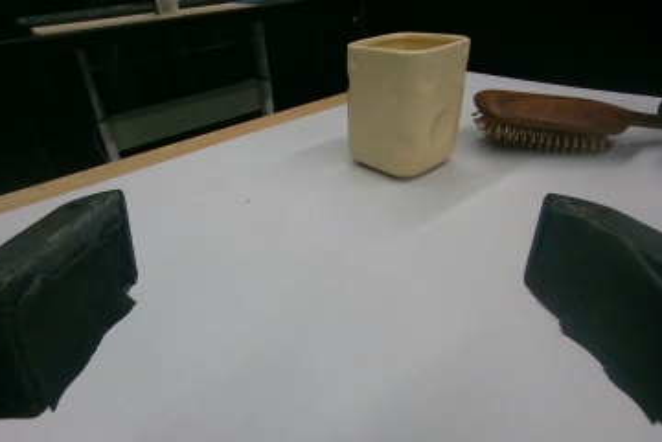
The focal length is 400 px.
The physical width of the cup located at (405, 65) comes out to ten centimetres.
Comparing how far the cup located at (405, 65) and the brown wooden bristle hairbrush are from the camera, the farther is the brown wooden bristle hairbrush.
